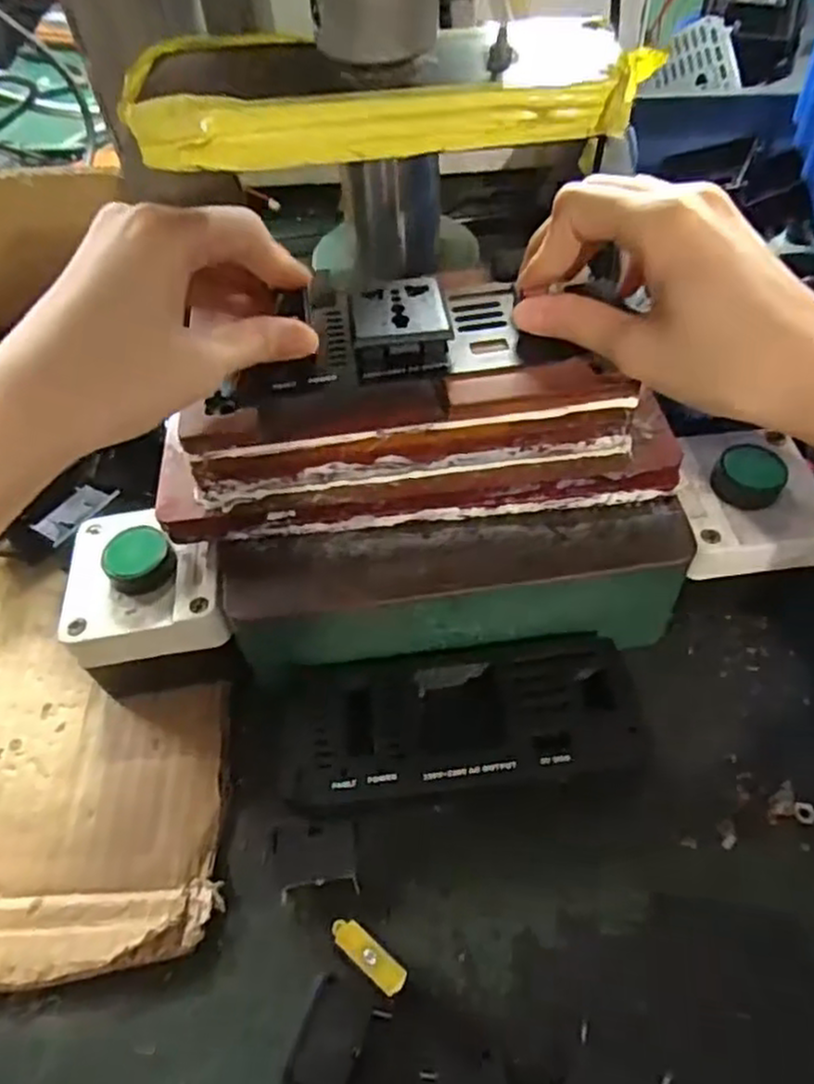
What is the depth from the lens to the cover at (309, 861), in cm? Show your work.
Edges: (270, 861), (356, 861)
True span parallel to the image plane ~ 3.4 cm
Span in pixels = 356 - 270 = 86 px
Focal length ~ 740 px
Distance from the camera = focal length * true span / span in pixels = 740 * 3.4 / 86 = 29.3 cm
